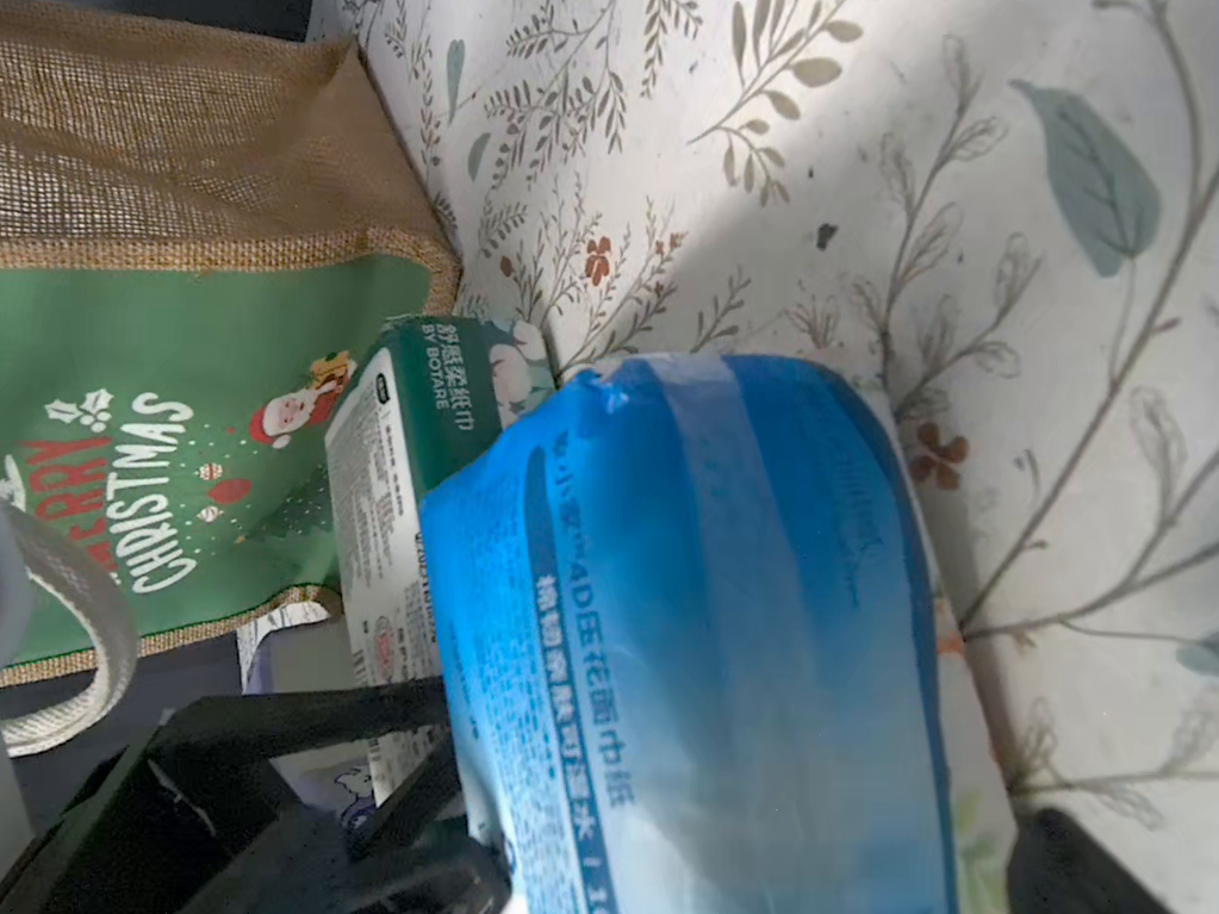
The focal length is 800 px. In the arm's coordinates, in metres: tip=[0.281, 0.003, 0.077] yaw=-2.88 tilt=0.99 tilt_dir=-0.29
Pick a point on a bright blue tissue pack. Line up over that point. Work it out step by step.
Bright blue tissue pack: pixel (691, 625)
Where the gripper would land: (821, 797)
Error right in the image ≈ -0.011 m
Error up in the image ≈ 0.022 m
Image right, in the arm's axes = (cos(yaw), sin(yaw)) = (cos(-2.88), sin(-2.88)) = (-0.966, -0.259)
Image up, in the arm's axes = (-sin(yaw), cos(yaw)) = (0.259, -0.966)
Move = error right * image right + error up * image up = -0.011 * (-0.966, -0.259) + 0.022 * (0.259, -0.966) = (0.016, -0.018) m
Goal = tip + move = (0.281, 0.003) + (0.016, -0.018) = (0.297, -0.015) m
Distance to move = sqrt(0.016^2 + (-0.018)^2) = 0.024 m
Lined up to begin with (within 0.02 m)? 0.024 >= 0.02, so no
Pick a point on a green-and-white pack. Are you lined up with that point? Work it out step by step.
Green-and-white pack: pixel (417, 437)
Where the gripper would land: (821, 797)
Error right in the image ≈ -0.144 m
Error up in the image ≈ 0.039 m
Image right, in the arm's axes = (cos(yaw), sin(yaw)) = (cos(-2.88), sin(-2.88)) = (-0.966, -0.259)
Image up, in the arm's axes = (-sin(yaw), cos(yaw)) = (0.259, -0.966)
Move = error right * image right + error up * image up = -0.144 * (-0.966, -0.259) + 0.039 * (0.259, -0.966) = (0.149, 0.000) m
Goal = tip + move = (0.281, 0.003) + (0.149, 0.000) = (0.430, 0.003) m
Distance to move = sqrt(0.149^2 + 0.000^2) = 0.149 m
Lined up (within 0.02 m)? 0.149 >= 0.02, so no
